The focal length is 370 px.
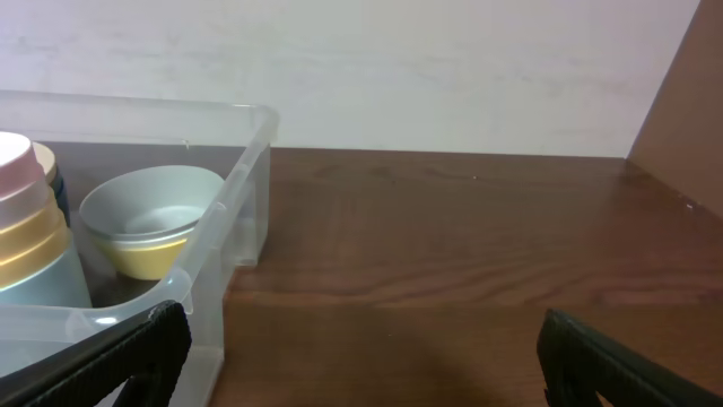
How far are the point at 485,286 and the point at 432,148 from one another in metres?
0.319

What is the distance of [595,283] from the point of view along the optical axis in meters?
0.371

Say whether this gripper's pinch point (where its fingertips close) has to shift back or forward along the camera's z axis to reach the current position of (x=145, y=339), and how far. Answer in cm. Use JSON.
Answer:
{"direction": "back", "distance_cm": 2.1}

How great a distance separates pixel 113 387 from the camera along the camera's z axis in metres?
0.064

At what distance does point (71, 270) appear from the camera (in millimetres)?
232

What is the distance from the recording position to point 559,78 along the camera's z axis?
1.882 ft

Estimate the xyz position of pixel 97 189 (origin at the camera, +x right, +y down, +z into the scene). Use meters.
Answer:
(-0.233, -0.011, 0.325)

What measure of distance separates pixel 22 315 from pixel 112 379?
0.322 feet

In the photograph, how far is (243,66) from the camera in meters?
0.535

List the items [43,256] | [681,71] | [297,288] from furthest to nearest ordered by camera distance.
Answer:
[681,71] > [297,288] > [43,256]

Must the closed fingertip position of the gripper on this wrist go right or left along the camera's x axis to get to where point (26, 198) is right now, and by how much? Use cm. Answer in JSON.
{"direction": "left", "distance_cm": 17.1}

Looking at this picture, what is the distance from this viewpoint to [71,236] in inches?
9.41

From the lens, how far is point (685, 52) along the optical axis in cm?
55.1

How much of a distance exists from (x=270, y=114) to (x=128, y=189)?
157mm

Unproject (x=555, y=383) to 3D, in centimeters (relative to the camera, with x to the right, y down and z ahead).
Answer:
(4.9, 4.5, 9.0)

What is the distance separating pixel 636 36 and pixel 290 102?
0.533 m

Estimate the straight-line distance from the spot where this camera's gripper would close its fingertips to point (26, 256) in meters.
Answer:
0.204

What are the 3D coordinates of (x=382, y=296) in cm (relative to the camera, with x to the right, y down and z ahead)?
(2.2, 8.8, 33.9)

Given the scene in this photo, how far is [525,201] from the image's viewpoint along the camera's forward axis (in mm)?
508

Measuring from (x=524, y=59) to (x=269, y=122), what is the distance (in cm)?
42.9

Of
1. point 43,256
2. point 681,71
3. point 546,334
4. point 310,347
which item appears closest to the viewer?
point 546,334

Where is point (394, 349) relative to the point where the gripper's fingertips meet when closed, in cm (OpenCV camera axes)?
(2.9, 8.3, 19.7)

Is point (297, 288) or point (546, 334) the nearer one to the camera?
point (546, 334)

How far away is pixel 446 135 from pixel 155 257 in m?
0.473

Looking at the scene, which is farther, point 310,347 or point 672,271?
point 672,271

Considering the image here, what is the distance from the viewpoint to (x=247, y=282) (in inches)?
13.62

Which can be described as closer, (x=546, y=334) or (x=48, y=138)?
(x=546, y=334)
